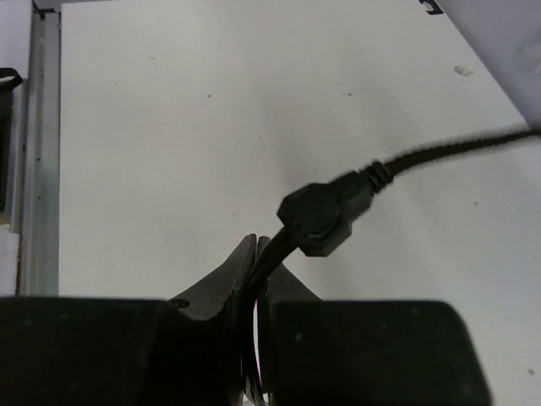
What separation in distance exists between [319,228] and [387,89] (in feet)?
1.747

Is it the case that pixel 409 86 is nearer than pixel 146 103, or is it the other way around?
pixel 146 103

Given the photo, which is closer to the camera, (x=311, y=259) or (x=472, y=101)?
(x=311, y=259)

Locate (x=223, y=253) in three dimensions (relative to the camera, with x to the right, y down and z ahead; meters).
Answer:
(-0.055, 0.053, 0.389)

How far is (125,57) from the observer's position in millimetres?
515

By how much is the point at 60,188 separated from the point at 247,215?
0.233 meters

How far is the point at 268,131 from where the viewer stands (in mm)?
476

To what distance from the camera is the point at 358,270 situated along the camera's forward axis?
15.56 inches

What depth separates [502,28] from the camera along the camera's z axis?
0.555 m

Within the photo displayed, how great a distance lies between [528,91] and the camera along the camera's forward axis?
53.4 centimetres

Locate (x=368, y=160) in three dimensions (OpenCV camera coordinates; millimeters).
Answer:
(138, -68, 469)

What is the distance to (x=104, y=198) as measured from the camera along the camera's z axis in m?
0.405

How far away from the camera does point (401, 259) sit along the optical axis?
40.6cm

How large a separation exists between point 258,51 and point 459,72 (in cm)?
35.3

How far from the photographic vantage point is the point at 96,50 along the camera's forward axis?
0.517 metres

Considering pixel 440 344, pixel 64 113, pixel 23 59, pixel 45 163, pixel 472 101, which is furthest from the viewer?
pixel 472 101

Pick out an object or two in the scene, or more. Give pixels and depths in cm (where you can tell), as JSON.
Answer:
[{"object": "metal rail", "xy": [42, 169], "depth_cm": 42.2}, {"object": "blocky plug", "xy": [320, 216], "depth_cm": 7.8}, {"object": "cable", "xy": [447, 147]}]

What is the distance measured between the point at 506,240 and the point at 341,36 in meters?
0.423
